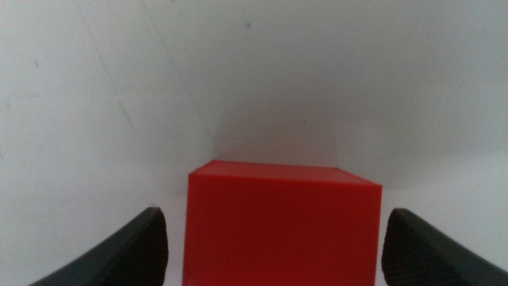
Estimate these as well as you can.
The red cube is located 0.9in from the end effector's fingertips.
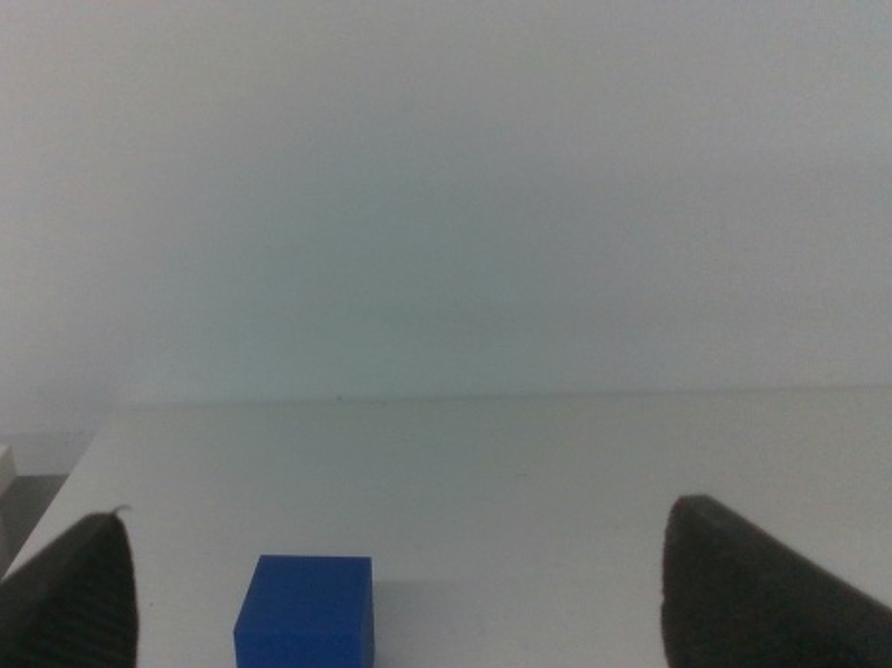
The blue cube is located 9.1in from the end effector's fingertips.
